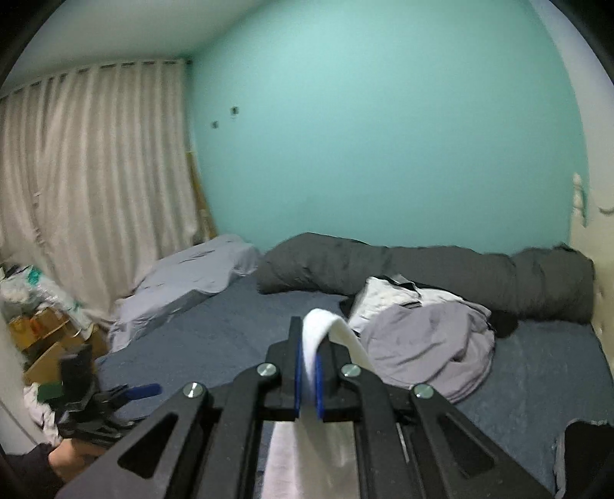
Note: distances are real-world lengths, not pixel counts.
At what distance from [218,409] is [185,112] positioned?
2.454 m

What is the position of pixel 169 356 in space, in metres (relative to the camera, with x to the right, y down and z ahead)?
(-0.575, 0.391, 0.814)

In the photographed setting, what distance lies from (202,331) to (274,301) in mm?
385

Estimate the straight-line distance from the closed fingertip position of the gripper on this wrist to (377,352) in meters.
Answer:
0.621

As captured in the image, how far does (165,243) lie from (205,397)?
6.541 feet

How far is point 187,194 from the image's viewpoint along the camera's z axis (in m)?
1.819

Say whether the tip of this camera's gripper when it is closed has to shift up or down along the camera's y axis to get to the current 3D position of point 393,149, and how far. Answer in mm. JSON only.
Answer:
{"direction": "up", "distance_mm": 606}

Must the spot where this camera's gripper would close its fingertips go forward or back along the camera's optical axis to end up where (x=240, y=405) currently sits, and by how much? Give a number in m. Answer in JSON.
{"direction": "back", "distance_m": 0.071}

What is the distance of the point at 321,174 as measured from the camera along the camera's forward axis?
130.5cm

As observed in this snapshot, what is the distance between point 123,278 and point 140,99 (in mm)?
1469

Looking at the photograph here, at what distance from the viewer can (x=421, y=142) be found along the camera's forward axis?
0.927m

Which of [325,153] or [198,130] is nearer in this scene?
[325,153]

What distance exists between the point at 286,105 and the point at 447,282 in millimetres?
1329

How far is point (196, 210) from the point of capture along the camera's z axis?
191.9cm

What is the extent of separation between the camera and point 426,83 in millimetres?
771

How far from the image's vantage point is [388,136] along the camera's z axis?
1.010 m

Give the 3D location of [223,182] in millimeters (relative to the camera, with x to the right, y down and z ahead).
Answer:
(-684, -671, 1781)

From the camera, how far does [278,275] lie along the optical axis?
1.180 m

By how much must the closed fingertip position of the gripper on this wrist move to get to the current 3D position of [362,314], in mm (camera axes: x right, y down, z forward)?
(203, 152, 704)

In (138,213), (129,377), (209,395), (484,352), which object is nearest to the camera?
(209,395)

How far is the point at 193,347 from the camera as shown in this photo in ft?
2.858

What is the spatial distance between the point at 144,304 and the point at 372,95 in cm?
161.4

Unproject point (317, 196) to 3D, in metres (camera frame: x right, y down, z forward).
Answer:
(0.067, -0.401, 1.371)

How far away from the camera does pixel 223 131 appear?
158.4 centimetres

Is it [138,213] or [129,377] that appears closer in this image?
[129,377]

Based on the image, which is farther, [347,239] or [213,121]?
[213,121]

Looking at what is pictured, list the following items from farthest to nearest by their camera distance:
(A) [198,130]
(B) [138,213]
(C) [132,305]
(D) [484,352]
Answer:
(A) [198,130]
(B) [138,213]
(C) [132,305]
(D) [484,352]
